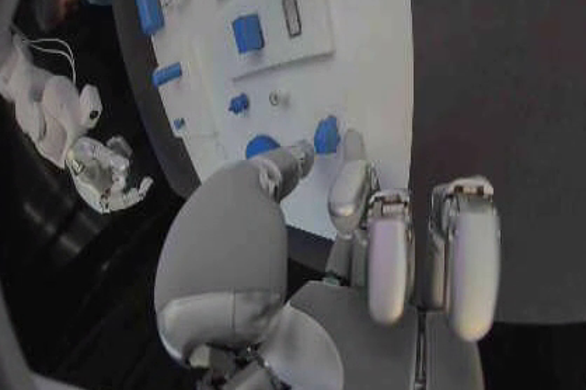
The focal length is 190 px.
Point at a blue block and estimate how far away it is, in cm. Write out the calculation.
Location: (247, 30)
Endpoints: (244, 16), (252, 50)
Size in pixels = √((252 − 244)² + (50 − 16)²) = 35 px
Actual size ≈ 2.3 cm
Distance = focal length × actual size ÷ size in pixels = 190 × 2.3 ÷ 35 = 12.5 cm
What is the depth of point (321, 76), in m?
0.13
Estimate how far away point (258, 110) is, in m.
0.18
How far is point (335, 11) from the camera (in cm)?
10.5
